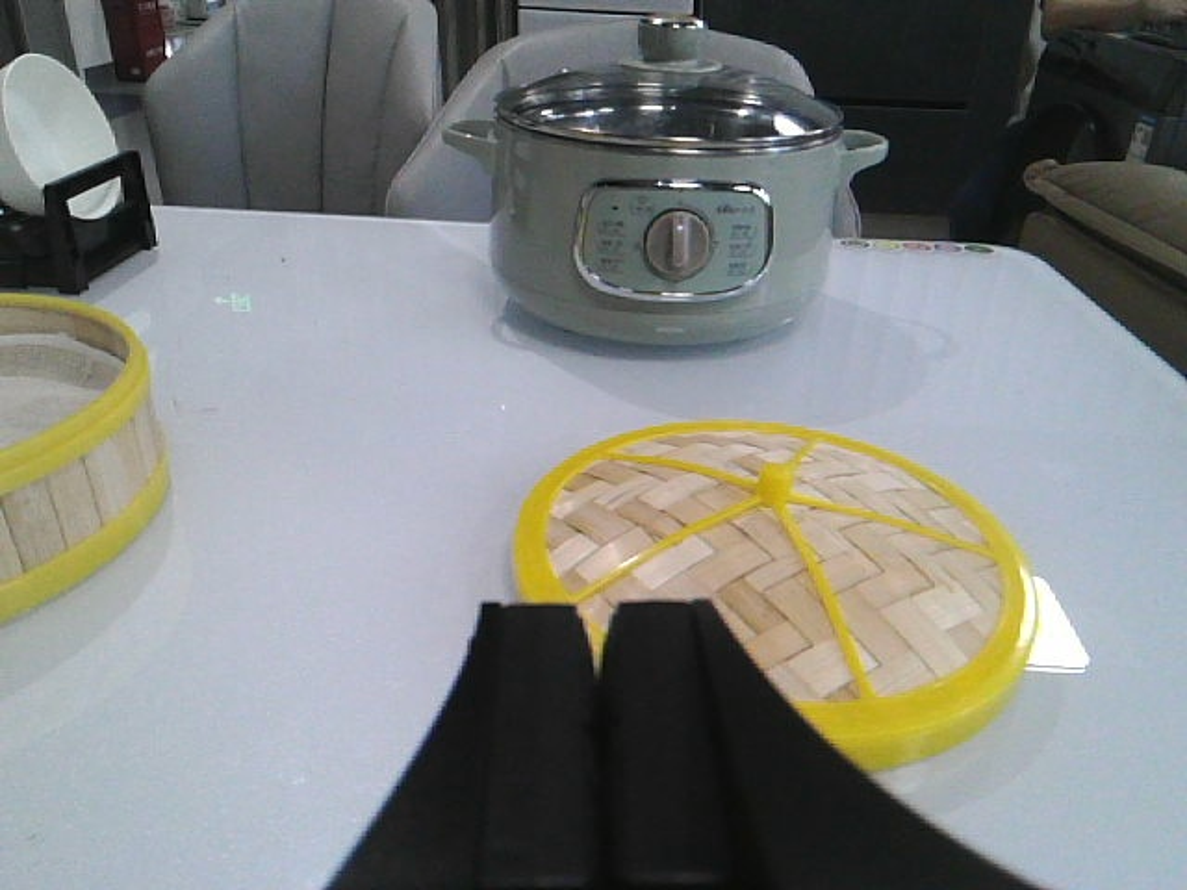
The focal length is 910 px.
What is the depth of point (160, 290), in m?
0.682
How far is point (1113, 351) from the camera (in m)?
0.646
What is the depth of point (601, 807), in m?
0.083
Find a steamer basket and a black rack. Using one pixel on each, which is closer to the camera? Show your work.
Steamer basket: at (84, 462), depth ≈ 37.7 cm
Black rack: at (60, 251), depth ≈ 65.4 cm
Compare the depths: 37.7 < 65.4
Answer: steamer basket
